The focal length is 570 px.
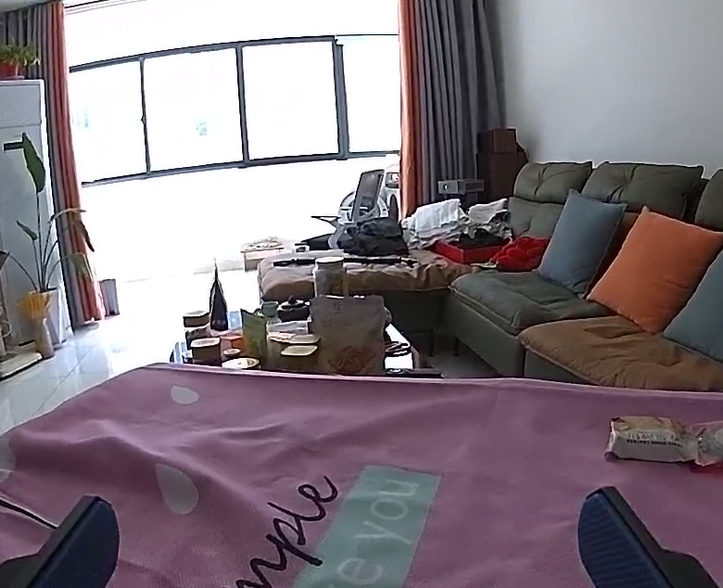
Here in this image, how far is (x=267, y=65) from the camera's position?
14.249 ft

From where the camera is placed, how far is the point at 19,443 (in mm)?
322

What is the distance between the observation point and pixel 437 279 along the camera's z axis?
7.571 feet

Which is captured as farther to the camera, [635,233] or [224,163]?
[224,163]

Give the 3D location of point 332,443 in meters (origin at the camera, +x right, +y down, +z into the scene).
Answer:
(-0.018, 0.091, 0.341)

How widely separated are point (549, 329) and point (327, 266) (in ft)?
2.410

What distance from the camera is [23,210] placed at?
2769 mm

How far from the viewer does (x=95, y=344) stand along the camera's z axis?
3010 millimetres

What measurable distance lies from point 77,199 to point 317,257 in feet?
5.391

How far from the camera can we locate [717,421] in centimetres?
31.8

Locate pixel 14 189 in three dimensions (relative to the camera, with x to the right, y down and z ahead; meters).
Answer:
(-1.920, -0.618, 2.723)

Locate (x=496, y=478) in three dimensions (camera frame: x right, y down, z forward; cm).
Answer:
(7.4, 9.8, 29.1)

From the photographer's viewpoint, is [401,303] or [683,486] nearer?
[683,486]

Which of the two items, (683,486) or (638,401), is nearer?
(683,486)

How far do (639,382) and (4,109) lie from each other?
3.281 meters

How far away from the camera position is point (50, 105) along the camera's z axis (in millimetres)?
2969

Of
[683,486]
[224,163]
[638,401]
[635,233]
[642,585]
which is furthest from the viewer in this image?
[224,163]

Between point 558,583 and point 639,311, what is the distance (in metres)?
1.532

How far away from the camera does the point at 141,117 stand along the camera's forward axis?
13.830 ft

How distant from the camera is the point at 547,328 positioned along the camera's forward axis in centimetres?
155.3

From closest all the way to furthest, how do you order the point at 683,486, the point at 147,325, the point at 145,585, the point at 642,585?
the point at 642,585
the point at 145,585
the point at 683,486
the point at 147,325

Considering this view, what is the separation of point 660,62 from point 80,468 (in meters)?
2.308

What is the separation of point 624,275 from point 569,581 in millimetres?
1617
